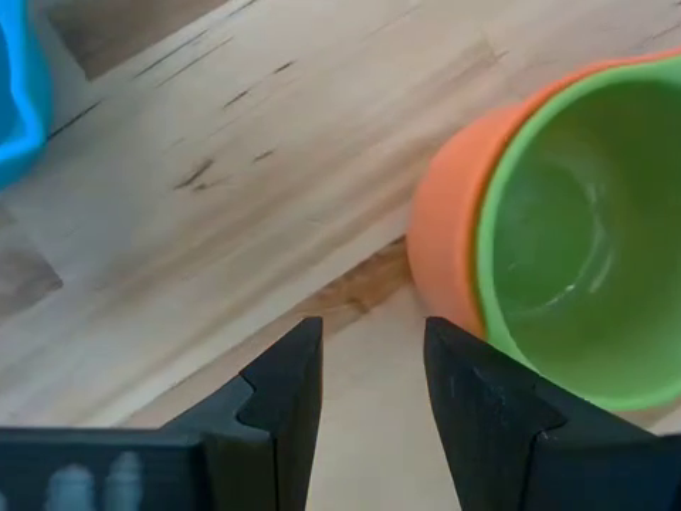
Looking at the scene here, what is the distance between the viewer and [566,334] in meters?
0.145

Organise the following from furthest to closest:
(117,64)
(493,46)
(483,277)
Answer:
1. (493,46)
2. (117,64)
3. (483,277)

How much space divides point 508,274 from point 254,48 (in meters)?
0.108

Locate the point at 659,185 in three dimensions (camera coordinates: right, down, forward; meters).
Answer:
(0.092, -0.020, 0.132)

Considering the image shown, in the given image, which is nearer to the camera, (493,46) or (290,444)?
(290,444)

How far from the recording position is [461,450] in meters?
0.082

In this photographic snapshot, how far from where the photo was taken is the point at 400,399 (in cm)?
16.1

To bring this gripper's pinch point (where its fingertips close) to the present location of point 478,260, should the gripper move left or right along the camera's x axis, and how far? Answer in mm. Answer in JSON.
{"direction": "right", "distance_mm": 20}

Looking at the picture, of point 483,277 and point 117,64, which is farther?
point 117,64

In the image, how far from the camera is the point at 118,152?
13.4cm

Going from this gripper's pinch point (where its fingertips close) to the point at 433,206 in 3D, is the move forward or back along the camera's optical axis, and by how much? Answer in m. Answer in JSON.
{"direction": "forward", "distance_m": 0.021}

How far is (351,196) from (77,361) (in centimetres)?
9.9

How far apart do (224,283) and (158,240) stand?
2.4 cm

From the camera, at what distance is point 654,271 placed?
136 millimetres

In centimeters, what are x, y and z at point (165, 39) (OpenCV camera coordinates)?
(-5.1, -6.3, 13.3)

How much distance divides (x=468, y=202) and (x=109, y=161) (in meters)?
0.103

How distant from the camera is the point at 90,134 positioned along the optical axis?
0.433ft

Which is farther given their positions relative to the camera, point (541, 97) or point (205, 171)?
point (205, 171)

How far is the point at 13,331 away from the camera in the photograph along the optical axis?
13.4 centimetres

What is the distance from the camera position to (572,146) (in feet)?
0.476

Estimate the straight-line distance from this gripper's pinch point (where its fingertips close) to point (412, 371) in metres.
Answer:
0.058

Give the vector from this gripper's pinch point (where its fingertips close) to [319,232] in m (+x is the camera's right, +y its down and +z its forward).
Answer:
(-0.016, -0.028, 0.039)

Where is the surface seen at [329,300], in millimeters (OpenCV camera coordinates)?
(-4, 15, 152)

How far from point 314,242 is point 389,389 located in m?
0.058

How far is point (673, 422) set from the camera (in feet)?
0.611

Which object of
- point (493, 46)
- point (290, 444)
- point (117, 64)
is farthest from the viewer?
point (493, 46)

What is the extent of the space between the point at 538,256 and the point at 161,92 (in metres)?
0.130
